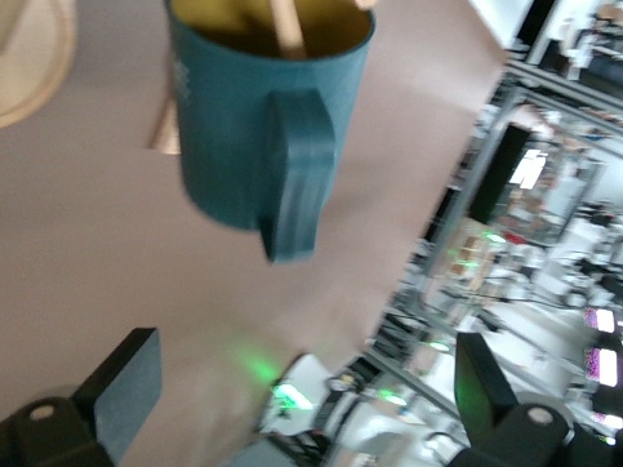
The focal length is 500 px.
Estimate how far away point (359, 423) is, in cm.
118.5
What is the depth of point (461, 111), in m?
1.505
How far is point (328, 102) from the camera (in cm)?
19.3
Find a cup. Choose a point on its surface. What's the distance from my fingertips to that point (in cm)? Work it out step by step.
Where the fingertips would meet: at (309, 359), depth ≈ 16.4 cm
Cup: at (263, 119), depth ≈ 18.8 cm
Forward = object depth − fingertip depth = 18.8 − 16.4 = 2.4 cm
Right of the fingertips ≈ -1.8 cm
Down from the fingertips ≈ -8.1 cm
Straight-line distance = √(forward² + right² + down²) = √(2.4² + (-1.8)² + (-8.1)²) = 8.6 cm
